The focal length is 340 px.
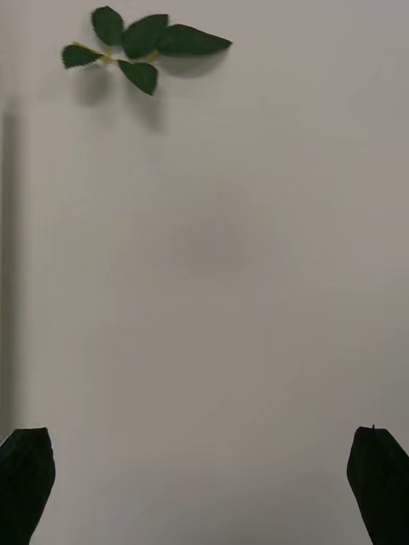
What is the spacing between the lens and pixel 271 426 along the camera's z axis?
27.0 cm

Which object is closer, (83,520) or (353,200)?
(83,520)

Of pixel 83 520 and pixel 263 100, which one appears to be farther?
pixel 263 100

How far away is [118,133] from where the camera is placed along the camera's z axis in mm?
285

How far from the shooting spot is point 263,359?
277mm

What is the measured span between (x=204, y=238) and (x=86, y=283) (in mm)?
102

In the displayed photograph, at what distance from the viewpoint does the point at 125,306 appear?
26.5 cm

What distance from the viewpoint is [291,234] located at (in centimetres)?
29.9

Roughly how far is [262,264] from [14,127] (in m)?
0.235

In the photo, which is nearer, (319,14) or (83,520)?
(83,520)

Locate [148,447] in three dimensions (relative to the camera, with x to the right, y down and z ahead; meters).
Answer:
(-0.041, 0.133, 0.252)

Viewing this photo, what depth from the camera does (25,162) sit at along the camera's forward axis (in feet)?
0.878

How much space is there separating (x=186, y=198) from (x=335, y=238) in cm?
14.1

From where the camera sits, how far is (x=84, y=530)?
0.236 m

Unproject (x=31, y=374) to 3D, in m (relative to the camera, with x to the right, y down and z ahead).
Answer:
(-0.126, 0.075, 0.245)

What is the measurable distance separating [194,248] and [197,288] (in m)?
0.034

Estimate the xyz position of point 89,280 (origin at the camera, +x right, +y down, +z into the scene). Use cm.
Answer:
(-8.9, 0.6, 26.2)

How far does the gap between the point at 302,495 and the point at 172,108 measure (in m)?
0.345

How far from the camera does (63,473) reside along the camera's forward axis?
9.40 inches

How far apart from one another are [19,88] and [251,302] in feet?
0.868

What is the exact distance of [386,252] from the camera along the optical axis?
0.314m
